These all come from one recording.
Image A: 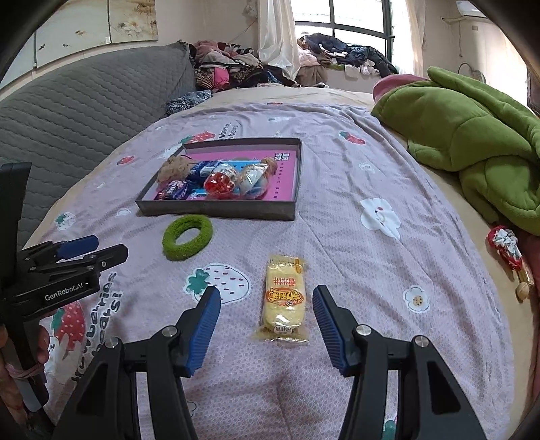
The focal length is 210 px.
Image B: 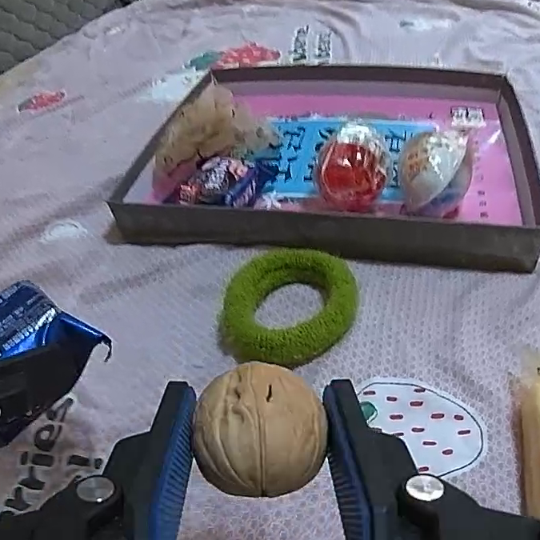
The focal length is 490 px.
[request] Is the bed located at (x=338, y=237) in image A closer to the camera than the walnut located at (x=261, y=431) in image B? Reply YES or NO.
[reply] NO
